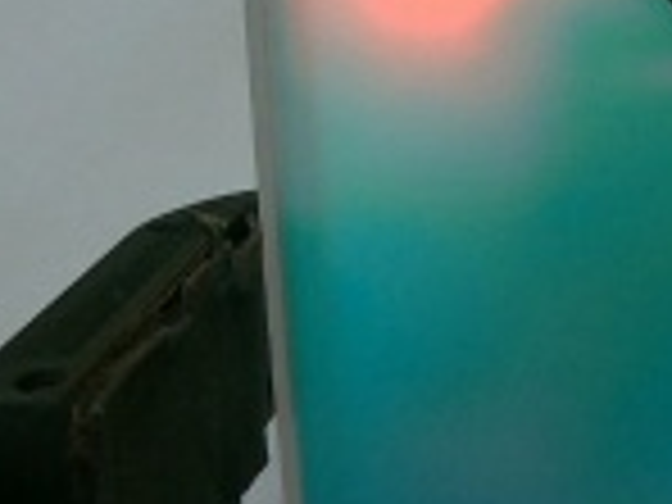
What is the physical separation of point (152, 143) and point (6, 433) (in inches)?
9.42

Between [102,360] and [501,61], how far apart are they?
0.037 meters

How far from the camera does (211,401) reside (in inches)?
3.40

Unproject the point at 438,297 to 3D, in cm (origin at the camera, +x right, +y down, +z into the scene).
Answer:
(0.9, 0.4, 8.4)

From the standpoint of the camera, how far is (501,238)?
0.081m

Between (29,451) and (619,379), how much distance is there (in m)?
0.045

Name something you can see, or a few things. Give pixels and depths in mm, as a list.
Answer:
- phone case (665, 288): 78 mm

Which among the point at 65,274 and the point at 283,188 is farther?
the point at 65,274

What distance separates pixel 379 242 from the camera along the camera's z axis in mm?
84

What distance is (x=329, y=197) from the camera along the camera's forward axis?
0.084m

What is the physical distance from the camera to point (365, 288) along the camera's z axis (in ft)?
0.281

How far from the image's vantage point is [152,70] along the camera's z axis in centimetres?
32.0

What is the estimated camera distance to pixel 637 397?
8.1 cm

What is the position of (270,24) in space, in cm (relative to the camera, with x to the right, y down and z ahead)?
(-0.5, -1.8, 8.2)

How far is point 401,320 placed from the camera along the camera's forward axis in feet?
0.280

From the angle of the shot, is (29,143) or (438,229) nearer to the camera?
(438,229)

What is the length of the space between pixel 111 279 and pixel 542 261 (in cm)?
3.6

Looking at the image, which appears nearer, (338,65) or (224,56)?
(338,65)
